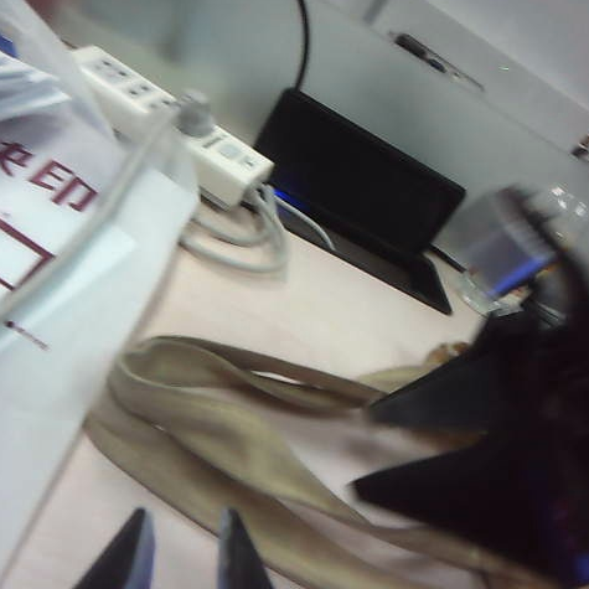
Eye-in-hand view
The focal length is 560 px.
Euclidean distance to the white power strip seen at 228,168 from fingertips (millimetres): 385
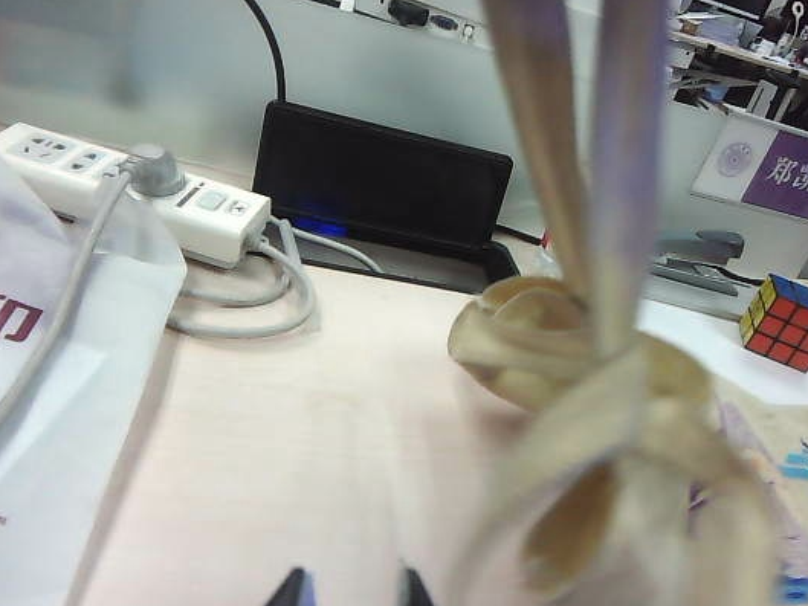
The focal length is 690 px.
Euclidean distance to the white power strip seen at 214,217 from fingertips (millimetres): 416
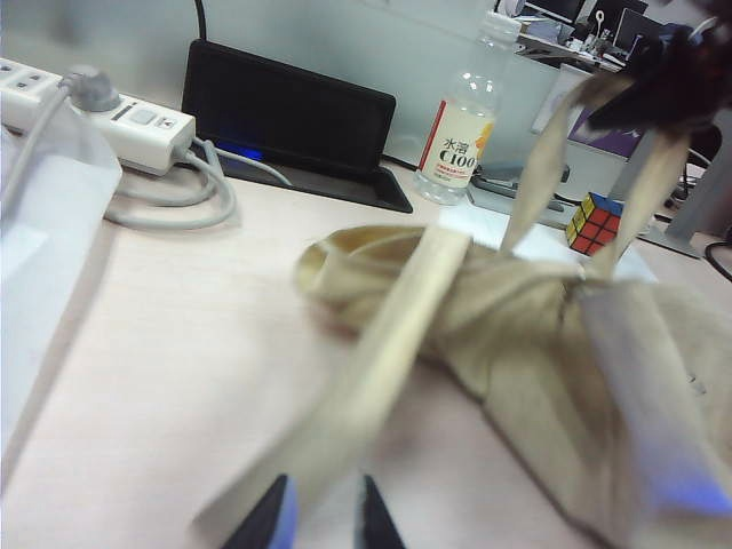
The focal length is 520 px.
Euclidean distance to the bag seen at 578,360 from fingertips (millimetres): 246
